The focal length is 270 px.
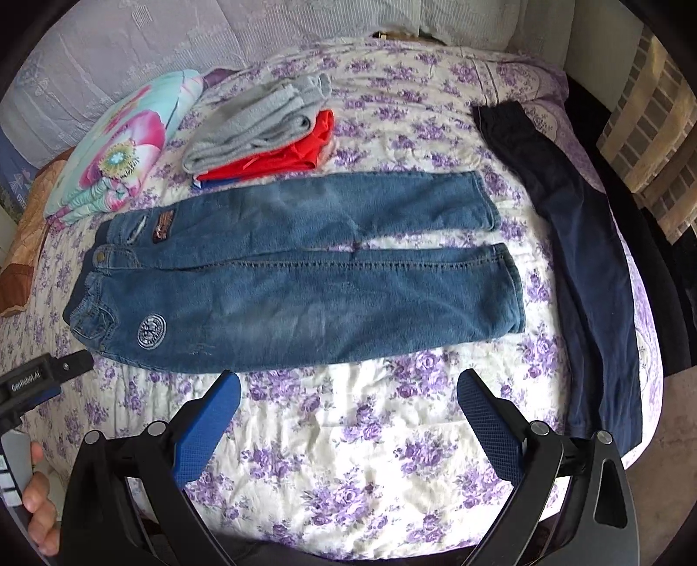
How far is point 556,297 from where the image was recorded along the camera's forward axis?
0.957ft

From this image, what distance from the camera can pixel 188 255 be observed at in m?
0.30

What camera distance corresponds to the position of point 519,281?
0.28 meters

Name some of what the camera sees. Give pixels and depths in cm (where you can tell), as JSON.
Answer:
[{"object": "white lace cover", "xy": [218, 38]}, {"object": "flowered bedspread", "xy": [370, 457], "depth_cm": 23.7}, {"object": "folded floral quilt", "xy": [117, 147]}]

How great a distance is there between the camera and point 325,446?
239 mm

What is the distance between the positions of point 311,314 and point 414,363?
0.12 meters

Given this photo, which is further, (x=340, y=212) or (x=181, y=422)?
(x=340, y=212)

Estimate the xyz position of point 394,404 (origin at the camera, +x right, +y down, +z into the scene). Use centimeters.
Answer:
(4.7, 11.2, 26.0)

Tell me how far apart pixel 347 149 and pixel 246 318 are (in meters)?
0.31

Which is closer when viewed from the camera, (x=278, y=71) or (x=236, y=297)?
(x=236, y=297)

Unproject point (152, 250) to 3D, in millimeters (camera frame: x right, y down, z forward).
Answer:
(-284, -66, 306)

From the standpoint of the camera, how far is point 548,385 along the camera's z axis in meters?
0.25

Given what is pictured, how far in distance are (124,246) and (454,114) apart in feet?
2.20

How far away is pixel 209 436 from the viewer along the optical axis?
80 millimetres

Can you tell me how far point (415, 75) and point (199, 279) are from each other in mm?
578

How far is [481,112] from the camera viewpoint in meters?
0.44

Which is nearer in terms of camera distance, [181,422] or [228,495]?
[181,422]

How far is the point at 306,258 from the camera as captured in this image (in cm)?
31.8
